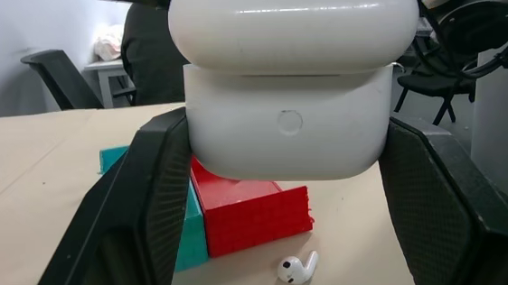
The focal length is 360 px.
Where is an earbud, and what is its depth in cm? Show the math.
Pixel: (291, 271)
Edge pixels: (277, 274), (315, 265)
Span in pixels = √((315 − 277)² + (274 − 265)²) = 39 px
Actual span ≈ 2.5 cm
Depth = focal length × actual span ÷ span in pixels = 360 × 2.5 ÷ 39 = 23.1 cm
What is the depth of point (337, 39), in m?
0.073
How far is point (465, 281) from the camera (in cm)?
6.0
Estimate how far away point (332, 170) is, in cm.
8.5
